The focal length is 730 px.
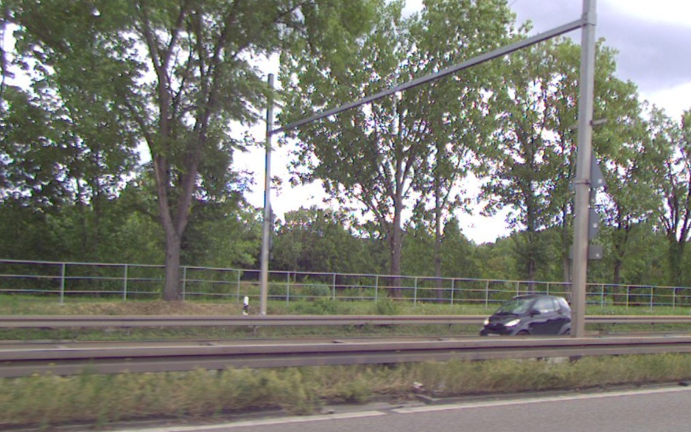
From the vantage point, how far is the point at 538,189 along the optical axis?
4066cm

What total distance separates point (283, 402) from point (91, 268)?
21.6 meters

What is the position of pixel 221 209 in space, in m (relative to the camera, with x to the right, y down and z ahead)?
(-5.20, -0.23, 30.61)

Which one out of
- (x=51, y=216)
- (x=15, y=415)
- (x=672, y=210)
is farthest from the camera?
(x=672, y=210)

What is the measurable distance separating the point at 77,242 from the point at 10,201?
354 cm

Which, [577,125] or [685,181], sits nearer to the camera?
[577,125]

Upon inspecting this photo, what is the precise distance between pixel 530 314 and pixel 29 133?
21.4 m

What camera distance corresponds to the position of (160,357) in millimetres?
8896

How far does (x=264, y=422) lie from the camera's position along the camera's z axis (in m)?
7.81

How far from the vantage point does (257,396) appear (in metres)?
8.78

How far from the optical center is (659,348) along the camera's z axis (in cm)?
1357

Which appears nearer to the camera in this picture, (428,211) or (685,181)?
(428,211)

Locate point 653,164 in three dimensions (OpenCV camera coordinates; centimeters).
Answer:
(2068, -323, 4933)

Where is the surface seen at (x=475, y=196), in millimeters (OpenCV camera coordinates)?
(7678, -1040, 43082)

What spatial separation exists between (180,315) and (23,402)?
46.8ft

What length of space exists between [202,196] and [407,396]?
70.2 ft

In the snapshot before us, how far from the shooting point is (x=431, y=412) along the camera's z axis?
8.71 m

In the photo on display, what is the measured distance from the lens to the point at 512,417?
27.7 ft

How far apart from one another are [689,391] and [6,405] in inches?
378

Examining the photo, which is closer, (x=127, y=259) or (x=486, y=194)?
(x=127, y=259)

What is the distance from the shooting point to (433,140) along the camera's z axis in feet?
116

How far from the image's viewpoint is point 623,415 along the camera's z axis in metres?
8.74

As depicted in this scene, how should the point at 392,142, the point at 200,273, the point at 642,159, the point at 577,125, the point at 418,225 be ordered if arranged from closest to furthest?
the point at 577,125 → the point at 200,273 → the point at 392,142 → the point at 418,225 → the point at 642,159
